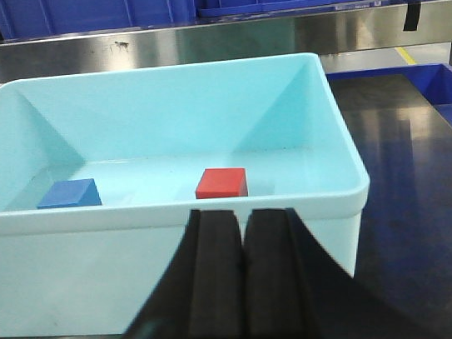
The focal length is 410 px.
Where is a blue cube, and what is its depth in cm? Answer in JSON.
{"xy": [69, 193], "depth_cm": 33.7}
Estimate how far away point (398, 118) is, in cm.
47.3
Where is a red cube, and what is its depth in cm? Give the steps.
Location: (222, 183)
Endpoints: (198, 184), (246, 181)
Size in pixels = sqrt((246 - 198)^2 + (184 - 181)^2) = 48 px
Real size: about 3.8 cm
Depth = focal length * real size / size in pixels = 410 * 3.8 / 48 = 32.5 cm
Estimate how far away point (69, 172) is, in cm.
44.0
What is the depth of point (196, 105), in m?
0.42
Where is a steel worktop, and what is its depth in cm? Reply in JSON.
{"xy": [424, 214], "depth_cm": 32.2}
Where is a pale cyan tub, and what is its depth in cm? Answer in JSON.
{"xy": [59, 271], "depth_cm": 22.6}
